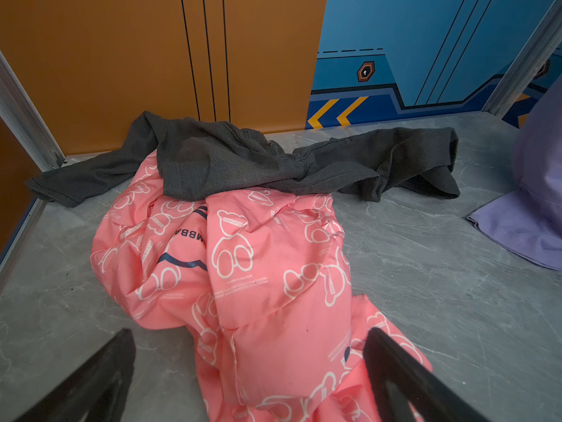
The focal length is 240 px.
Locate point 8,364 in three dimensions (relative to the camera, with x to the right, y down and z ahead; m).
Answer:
(-0.301, 0.159, 0.228)

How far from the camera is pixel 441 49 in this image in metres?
0.623

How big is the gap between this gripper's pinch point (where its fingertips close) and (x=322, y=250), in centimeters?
14.2

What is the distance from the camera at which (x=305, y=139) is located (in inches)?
23.49

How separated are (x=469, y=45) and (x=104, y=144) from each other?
3.015 ft

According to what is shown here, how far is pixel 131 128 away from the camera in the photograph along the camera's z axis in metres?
0.449

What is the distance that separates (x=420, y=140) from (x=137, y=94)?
1.748 feet

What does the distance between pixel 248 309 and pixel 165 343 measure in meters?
0.150

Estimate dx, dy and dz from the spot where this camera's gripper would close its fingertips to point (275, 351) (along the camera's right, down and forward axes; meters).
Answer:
(0.007, 0.045, 0.079)

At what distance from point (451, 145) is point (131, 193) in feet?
1.619

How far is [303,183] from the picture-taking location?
337 mm

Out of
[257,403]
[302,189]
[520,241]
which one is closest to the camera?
[257,403]

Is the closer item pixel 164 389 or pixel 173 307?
pixel 173 307

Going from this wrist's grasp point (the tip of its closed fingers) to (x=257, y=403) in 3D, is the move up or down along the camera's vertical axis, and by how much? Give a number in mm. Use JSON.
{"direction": "down", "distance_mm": 79}

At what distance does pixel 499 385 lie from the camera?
0.291 meters

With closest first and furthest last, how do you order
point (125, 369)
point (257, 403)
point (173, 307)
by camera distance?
point (125, 369) → point (257, 403) → point (173, 307)

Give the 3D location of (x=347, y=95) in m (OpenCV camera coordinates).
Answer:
(0.167, -0.277, 0.622)

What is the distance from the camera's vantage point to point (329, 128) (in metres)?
0.649

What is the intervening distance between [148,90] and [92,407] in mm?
539

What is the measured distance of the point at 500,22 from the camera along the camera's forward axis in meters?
0.627

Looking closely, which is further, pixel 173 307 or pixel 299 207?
pixel 299 207

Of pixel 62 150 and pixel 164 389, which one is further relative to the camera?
pixel 62 150

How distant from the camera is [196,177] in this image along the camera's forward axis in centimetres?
27.7

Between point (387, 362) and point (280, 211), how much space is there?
0.203 metres

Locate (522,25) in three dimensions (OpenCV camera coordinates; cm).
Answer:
(59.1, -43.0, 65.1)

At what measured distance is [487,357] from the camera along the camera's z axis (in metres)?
0.309

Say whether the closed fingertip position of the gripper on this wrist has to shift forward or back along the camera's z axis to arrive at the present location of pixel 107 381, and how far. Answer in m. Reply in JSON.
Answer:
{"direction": "back", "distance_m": 0.025}
